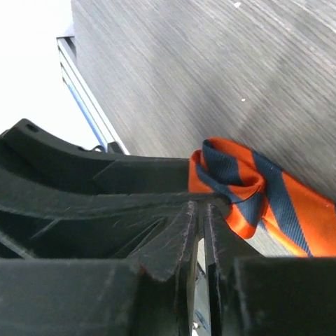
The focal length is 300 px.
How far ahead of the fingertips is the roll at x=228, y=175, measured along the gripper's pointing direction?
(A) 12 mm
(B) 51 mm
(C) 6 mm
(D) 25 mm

D

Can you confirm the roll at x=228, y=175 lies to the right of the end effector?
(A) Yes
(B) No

A

